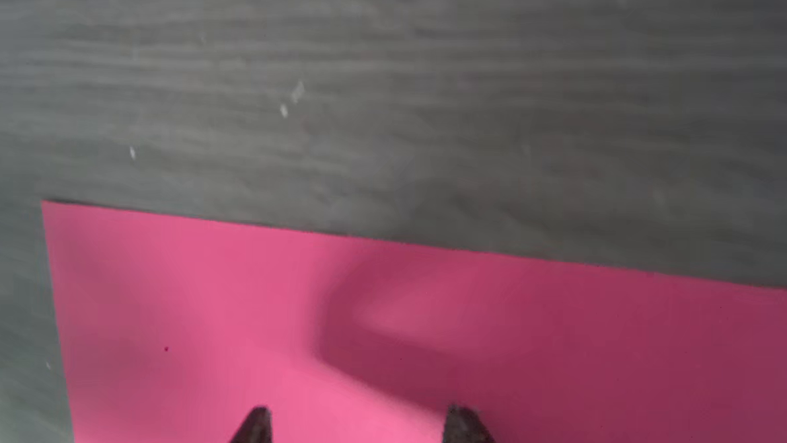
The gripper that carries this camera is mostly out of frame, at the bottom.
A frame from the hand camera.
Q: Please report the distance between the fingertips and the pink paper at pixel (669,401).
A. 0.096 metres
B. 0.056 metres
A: B.
